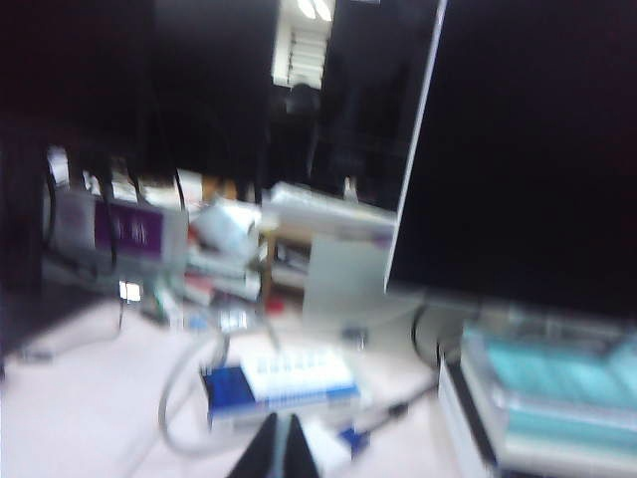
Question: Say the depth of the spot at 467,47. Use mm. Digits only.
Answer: 410

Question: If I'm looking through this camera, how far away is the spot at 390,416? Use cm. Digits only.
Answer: 56.2

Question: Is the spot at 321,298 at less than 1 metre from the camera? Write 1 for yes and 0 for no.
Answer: 1

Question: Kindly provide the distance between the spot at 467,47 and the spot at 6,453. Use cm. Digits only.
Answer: 57.7

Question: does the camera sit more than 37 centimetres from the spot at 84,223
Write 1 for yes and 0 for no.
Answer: 1

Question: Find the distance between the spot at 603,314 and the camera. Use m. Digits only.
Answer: 0.479

